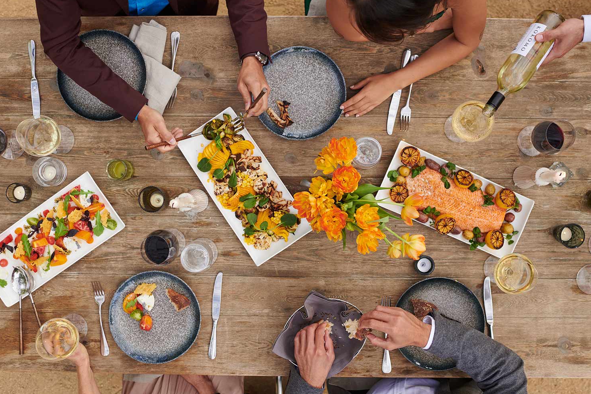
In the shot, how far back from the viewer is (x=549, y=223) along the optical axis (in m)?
1.34

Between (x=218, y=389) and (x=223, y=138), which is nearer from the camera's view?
(x=223, y=138)

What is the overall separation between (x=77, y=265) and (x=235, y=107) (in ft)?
2.52

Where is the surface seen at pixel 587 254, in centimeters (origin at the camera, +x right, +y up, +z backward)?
(98, -19, -134)

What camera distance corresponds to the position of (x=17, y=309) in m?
1.31

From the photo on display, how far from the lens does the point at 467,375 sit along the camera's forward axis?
1334mm

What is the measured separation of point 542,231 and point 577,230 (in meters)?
0.10

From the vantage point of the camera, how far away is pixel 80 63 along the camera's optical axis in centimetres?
121

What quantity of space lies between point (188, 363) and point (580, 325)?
52.4 inches

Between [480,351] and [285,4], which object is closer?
[480,351]

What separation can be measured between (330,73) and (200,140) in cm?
49

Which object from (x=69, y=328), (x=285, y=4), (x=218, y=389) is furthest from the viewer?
(x=285, y=4)

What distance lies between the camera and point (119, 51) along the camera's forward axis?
1.32 meters

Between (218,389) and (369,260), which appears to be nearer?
(369,260)

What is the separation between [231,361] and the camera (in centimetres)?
132

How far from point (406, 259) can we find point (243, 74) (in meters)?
0.82

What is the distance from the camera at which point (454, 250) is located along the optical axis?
4.37 feet

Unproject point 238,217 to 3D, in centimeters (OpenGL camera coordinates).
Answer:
(-19, -7, -130)

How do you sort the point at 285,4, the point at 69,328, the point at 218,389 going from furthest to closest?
the point at 285,4
the point at 218,389
the point at 69,328

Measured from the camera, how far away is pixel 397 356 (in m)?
1.33

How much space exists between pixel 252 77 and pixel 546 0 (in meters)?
2.14

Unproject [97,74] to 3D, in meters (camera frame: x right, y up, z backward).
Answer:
(-0.62, 0.38, -1.21)

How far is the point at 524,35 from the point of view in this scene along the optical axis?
1160mm
